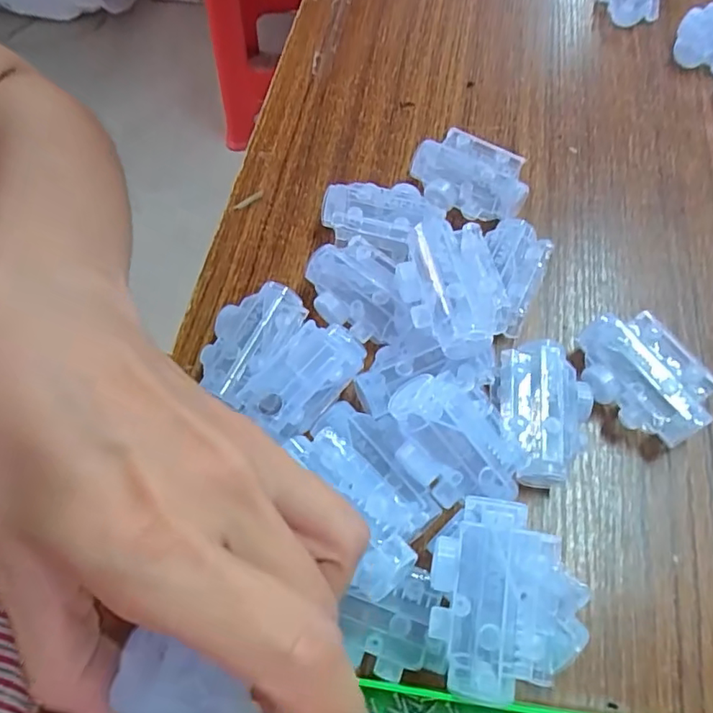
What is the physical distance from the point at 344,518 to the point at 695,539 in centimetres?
18.9

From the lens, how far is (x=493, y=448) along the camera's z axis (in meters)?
0.241

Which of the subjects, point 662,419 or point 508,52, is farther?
point 508,52

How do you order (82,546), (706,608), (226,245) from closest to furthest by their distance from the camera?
1. (82,546)
2. (706,608)
3. (226,245)

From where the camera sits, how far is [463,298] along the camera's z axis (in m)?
0.257

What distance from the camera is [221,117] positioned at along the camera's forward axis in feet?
5.265

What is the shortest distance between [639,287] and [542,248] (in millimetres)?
69

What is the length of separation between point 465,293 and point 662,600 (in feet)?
0.533

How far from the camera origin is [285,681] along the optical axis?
115 millimetres

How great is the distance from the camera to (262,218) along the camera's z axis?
34.8cm

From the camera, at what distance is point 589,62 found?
0.395m

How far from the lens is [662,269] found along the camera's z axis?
0.316 metres

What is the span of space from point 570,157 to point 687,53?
121 mm

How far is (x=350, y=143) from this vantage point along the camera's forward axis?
14.55 inches

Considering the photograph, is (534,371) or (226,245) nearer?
(534,371)

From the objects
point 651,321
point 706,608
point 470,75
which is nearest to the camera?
point 706,608

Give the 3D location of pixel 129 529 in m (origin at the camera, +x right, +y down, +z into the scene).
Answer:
(-0.050, 0.038, 0.122)

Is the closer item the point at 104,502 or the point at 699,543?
the point at 104,502

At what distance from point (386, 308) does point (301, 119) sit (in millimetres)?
181

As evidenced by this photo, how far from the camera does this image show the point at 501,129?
0.371m

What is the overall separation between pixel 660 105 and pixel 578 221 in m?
0.120

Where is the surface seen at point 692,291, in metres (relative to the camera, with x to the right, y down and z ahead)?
(0.191, -0.037, 0.311)

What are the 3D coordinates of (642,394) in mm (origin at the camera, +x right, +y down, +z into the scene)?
(136, 18, 261)
